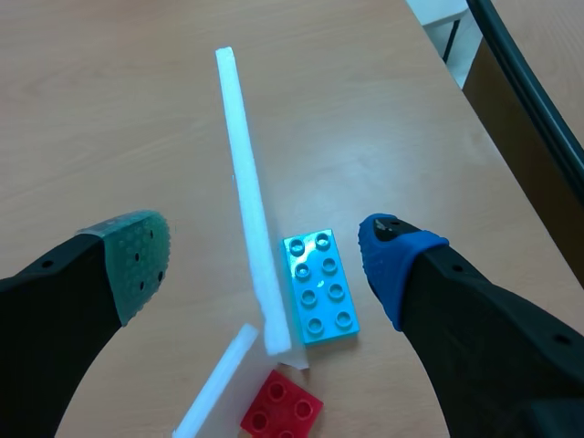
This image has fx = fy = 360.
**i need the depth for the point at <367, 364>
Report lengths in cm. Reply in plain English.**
Relative to the camera, the point at <367, 364> sits at a depth of 21.0 centimeters.

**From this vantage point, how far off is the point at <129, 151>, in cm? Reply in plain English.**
The point at <129, 151> sits 30.0 centimeters from the camera.

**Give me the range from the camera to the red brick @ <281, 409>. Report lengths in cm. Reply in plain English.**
Measured from the camera, the red brick @ <281, 409> is 18.4 centimeters away.

